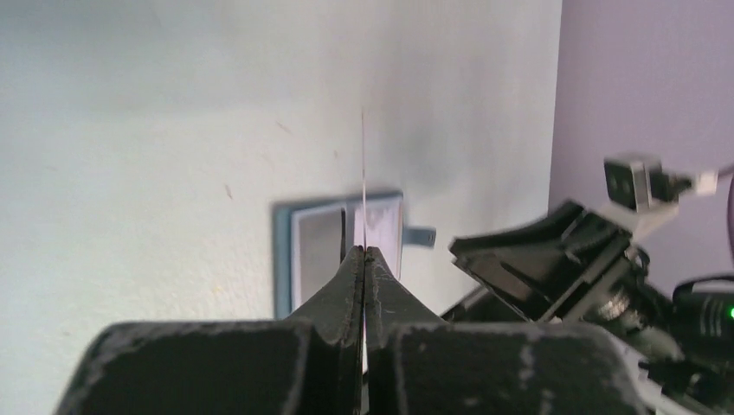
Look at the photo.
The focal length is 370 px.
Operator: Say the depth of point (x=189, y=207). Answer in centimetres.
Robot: About 25.6 centimetres.
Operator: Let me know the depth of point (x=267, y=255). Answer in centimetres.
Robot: About 30.6 centimetres.
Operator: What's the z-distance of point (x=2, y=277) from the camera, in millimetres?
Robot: About 195 millimetres.
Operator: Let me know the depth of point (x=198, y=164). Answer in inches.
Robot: About 10.1 inches.
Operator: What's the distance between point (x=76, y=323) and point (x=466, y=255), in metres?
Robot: About 0.271 metres.
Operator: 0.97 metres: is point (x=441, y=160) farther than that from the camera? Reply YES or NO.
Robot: NO.
